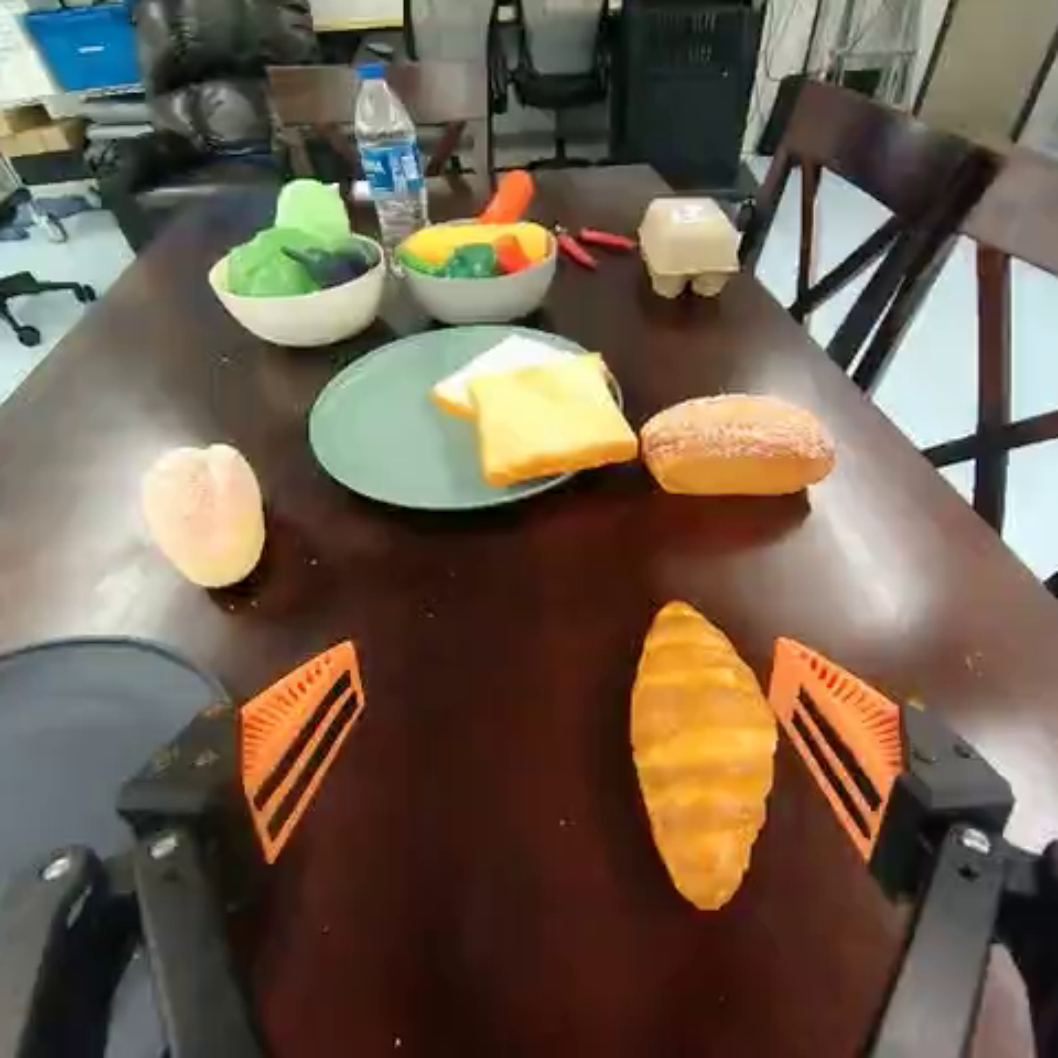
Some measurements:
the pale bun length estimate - 0.092 meters.
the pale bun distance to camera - 0.311 meters.
